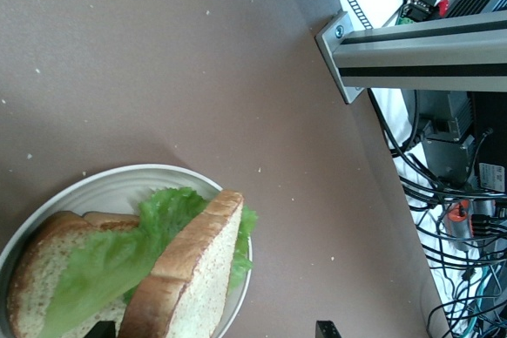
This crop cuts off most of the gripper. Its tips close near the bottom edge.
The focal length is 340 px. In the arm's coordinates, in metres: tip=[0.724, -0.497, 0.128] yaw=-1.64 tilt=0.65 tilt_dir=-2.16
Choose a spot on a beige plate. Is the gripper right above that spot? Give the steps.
Beige plate: pixel (113, 188)
Going straight down, the gripper lands at: (201, 308)
Error right in the image ~ -0.013 m
Error up in the image ~ 0.041 m
Image right, in the arm's axes = (cos(yaw), sin(yaw)) = (cos(-1.64), sin(-1.64)) = (-0.069, -0.998)
Image up, in the arm's axes = (-sin(yaw), cos(yaw)) = (0.998, -0.069)
Move = error right * image right + error up * image up = -0.013 * (-0.069, -0.998) + 0.041 * (0.998, -0.069) = (0.042, 0.010) m
Goal = tip + move = (0.724, -0.497) + (0.042, 0.010) = (0.766, -0.487) m
Length of the move = sqrt(0.042**2 + 0.010**2) = 0.043 m
Lined up (within 0.02 m)? 0.043 >= 0.02, so no
